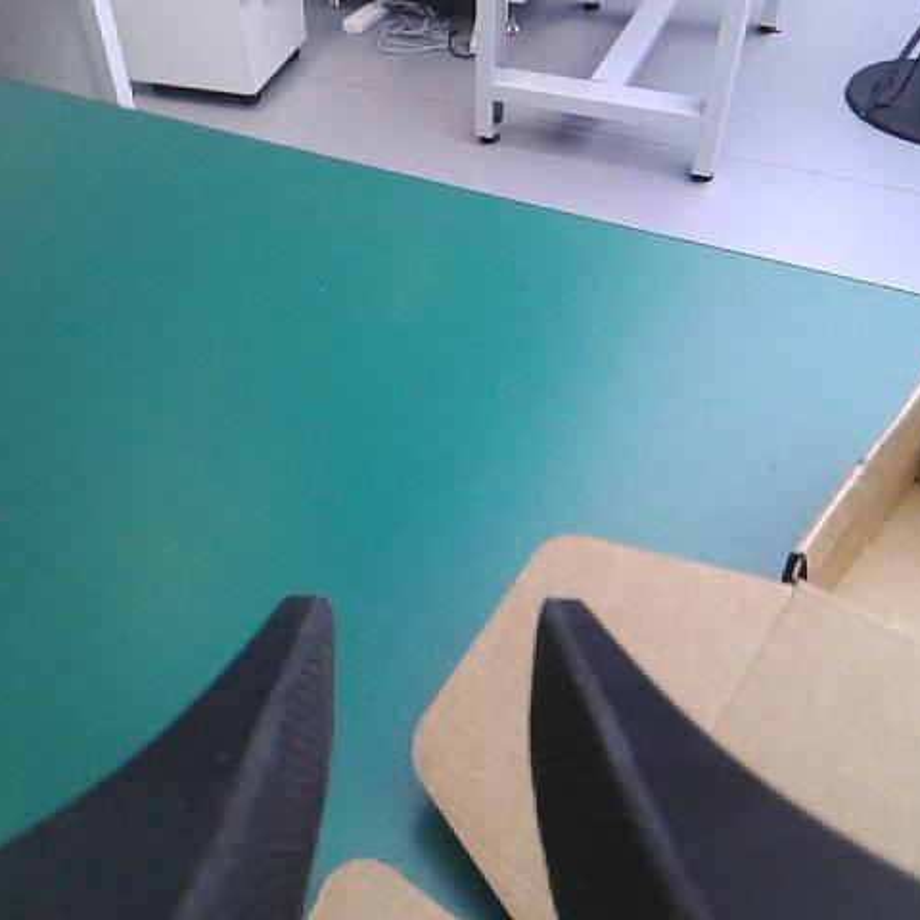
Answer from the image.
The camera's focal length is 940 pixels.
Question: From the jaws, how far left or right is the cardboard box at pixel (x=886, y=710)? Don't use digits.
Answer: twenty-one centimetres to the right

Question: Given the gripper's current pointing direction, how far ahead of the fingertips is the cardboard box at pixel (x=886, y=710)? Don't use digits.
Answer: twenty-six centimetres

Question: State the up/down offset of the cardboard box at pixel (x=886, y=710) from the gripper's pointing line in the tool frame. Don't use digits.
Answer: twenty-one centimetres down

